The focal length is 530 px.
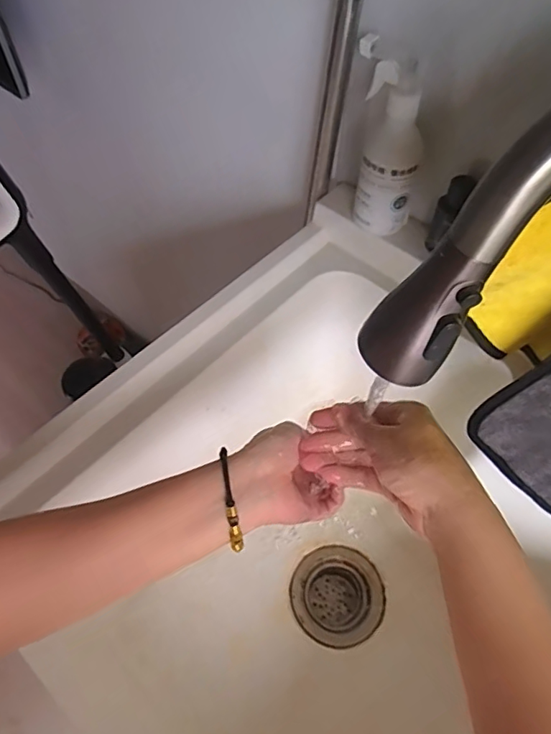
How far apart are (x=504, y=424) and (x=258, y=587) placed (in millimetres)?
371

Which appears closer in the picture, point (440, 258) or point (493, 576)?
point (440, 258)

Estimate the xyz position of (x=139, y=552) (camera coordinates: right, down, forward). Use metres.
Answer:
(-0.088, 0.119, 0.352)

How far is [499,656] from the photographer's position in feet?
0.884

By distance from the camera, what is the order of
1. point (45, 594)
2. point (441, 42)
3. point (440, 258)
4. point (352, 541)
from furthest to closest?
point (352, 541) > point (441, 42) > point (45, 594) > point (440, 258)

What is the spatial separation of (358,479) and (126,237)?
1.648 m

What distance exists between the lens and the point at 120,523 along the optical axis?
1.159 feet

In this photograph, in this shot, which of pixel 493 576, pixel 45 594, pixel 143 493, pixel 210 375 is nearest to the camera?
pixel 493 576

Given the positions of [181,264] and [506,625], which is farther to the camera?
[181,264]

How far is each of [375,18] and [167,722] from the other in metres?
0.721

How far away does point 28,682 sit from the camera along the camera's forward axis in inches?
15.48

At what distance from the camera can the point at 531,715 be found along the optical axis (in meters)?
0.250

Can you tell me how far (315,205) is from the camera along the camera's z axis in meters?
0.640

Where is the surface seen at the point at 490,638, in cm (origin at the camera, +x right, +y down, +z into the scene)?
(10.9, 13.7, 27.5)

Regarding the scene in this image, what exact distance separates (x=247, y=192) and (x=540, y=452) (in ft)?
4.837

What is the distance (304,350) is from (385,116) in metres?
0.270

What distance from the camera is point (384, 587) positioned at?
643 millimetres

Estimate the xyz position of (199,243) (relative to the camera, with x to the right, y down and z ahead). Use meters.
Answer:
(-0.258, -0.419, 1.799)

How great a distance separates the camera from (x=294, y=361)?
639 mm

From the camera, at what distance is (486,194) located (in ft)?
0.750

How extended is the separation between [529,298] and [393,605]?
1.421ft

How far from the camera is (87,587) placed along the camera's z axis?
13.41 inches

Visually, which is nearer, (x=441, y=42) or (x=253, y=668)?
(x=441, y=42)
